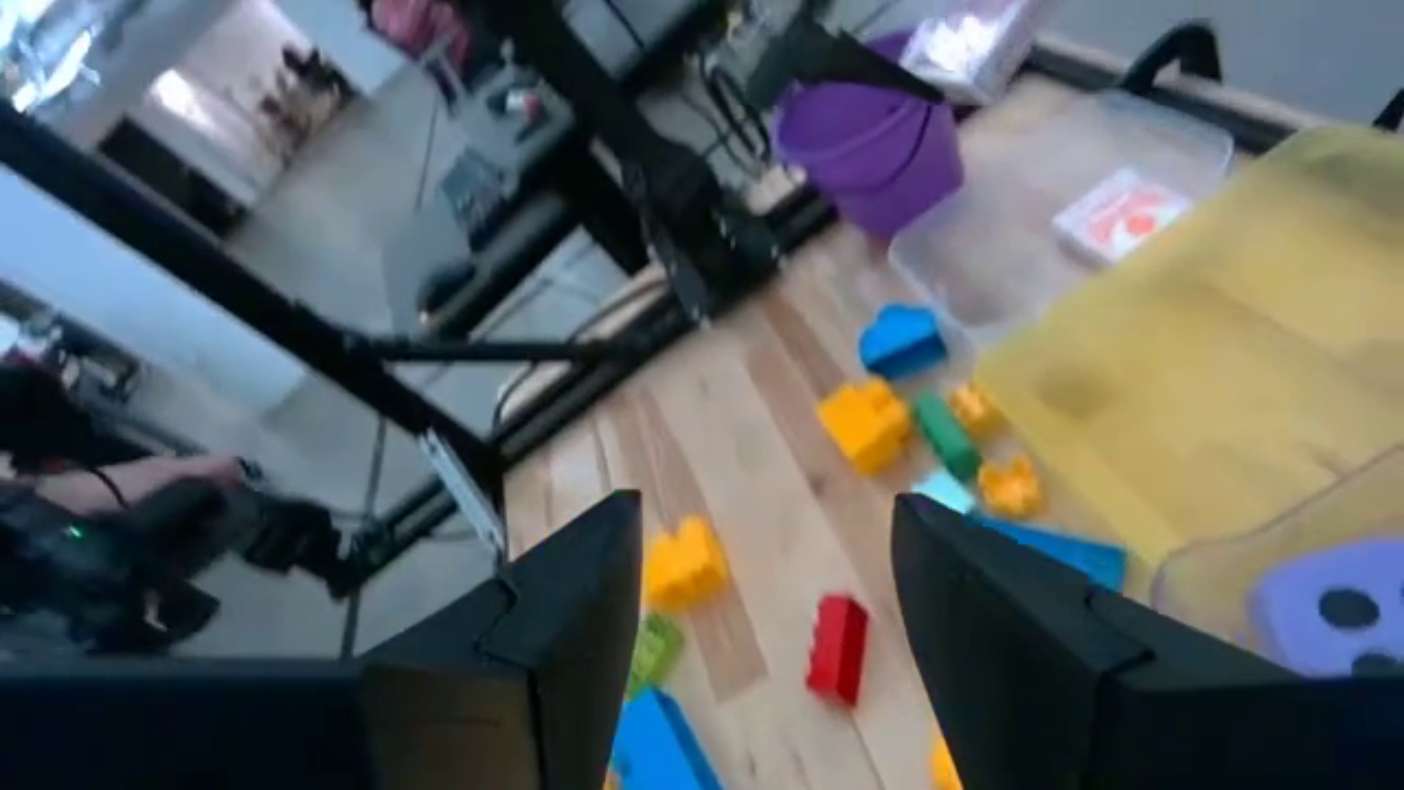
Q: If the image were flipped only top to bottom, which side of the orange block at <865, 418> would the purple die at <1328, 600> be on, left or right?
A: Right.
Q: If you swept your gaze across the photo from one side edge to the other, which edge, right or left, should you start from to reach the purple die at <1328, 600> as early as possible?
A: Right.
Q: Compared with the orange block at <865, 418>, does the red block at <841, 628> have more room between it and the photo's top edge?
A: Yes.
